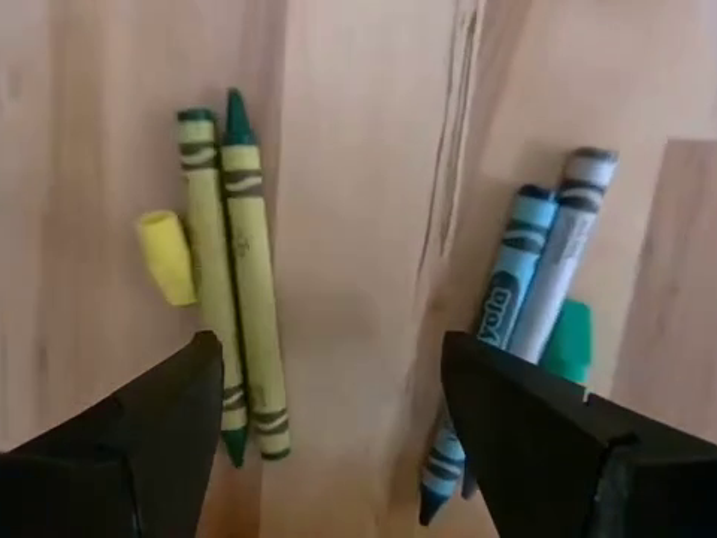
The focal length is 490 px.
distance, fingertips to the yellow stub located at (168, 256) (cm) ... 4.6
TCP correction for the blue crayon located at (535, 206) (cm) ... right by 4.3, up by 3.1
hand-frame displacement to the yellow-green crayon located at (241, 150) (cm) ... left by 2.3, up by 4.2, forward by 1.7
